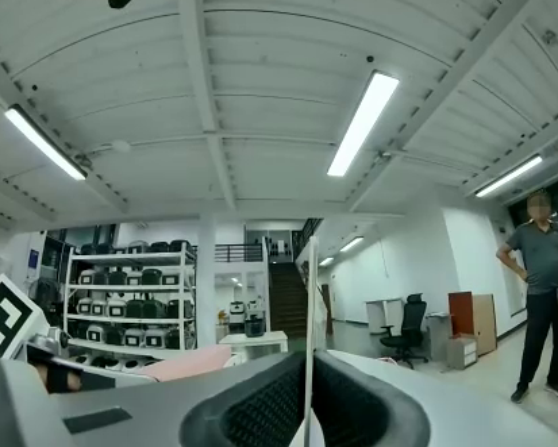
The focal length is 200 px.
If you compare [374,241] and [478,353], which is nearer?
[478,353]

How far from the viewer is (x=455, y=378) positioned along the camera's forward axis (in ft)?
4.501

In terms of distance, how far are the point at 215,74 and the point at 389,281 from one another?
4343mm

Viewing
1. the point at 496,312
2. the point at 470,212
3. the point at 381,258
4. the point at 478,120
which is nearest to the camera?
the point at 478,120

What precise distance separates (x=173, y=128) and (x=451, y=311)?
4.217 metres

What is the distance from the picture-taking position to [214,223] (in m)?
3.290

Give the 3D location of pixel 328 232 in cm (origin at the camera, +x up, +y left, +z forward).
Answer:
(-22.3, -122.8, 493.5)

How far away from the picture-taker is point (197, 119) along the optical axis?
1933 mm

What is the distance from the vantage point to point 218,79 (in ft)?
5.087

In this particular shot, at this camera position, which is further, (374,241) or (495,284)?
(374,241)

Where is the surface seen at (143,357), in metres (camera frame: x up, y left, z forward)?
(-1.754, 1.945, 2.275)

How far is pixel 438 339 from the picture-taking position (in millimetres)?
2035

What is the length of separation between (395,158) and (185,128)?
7.626ft

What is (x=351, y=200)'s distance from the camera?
3.299 m

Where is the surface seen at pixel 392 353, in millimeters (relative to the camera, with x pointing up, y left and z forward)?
(-2100, -1798, 2575)

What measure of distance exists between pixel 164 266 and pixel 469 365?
4.611 meters

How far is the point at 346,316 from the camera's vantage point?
542.2 centimetres

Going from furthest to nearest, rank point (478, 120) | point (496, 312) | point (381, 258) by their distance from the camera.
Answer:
point (381, 258)
point (496, 312)
point (478, 120)

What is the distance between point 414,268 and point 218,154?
3.558m

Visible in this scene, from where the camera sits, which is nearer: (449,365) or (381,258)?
(449,365)

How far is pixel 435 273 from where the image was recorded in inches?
102.70

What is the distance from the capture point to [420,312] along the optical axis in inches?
91.06

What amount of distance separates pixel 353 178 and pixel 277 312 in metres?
3.769
